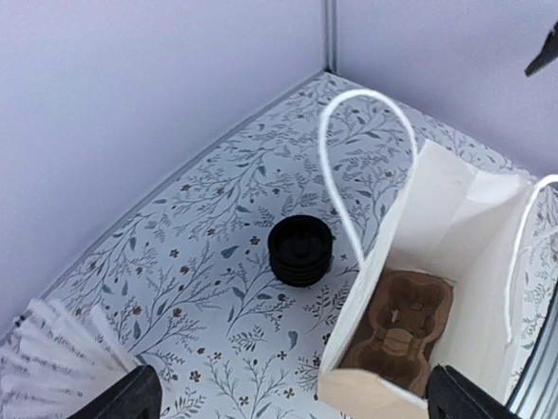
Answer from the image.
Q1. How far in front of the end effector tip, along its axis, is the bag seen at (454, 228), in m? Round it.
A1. 0.22

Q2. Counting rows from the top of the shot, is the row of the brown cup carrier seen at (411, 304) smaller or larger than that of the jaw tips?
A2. smaller

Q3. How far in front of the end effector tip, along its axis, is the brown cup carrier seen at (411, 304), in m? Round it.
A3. 0.28

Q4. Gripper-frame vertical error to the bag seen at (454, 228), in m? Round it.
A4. down: 0.05

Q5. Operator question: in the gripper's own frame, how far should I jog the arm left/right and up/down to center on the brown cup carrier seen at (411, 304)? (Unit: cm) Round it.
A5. right: 17; down: 20

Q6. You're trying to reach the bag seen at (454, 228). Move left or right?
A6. right

